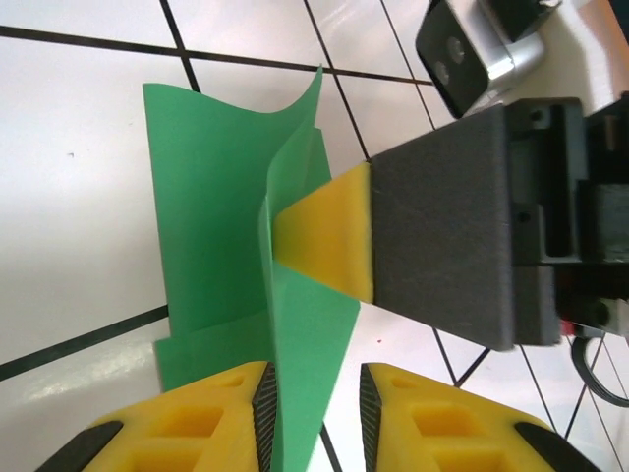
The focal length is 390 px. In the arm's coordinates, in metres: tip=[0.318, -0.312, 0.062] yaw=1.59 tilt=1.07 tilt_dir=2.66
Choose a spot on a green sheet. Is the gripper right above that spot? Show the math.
Green sheet: pixel (230, 164)
Going straight down, the gripper lands at: (211, 388)
Error right in the image ≈ -0.003 m
Error up in the image ≈ 0.088 m
Image right, in the arm's axes = (cos(yaw), sin(yaw)) = (cos(1.59), sin(1.59)) = (-0.019, 1.000)
Image up, in the arm's axes = (-sin(yaw), cos(yaw)) = (-1.000, -0.019)
Move = error right * image right + error up * image up = -0.003 * (-0.019, 1.000) + 0.088 * (-1.000, -0.019) = (-0.088, -0.005) m
Target = tip + move = (0.318, -0.312) + (-0.088, -0.005) = (0.230, -0.317) m
Length of the move = sqrt((-0.088)^2 + (-0.005)^2) = 0.088 m
Lined up (within 0.02 m)? 0.088 >= 0.02, so no
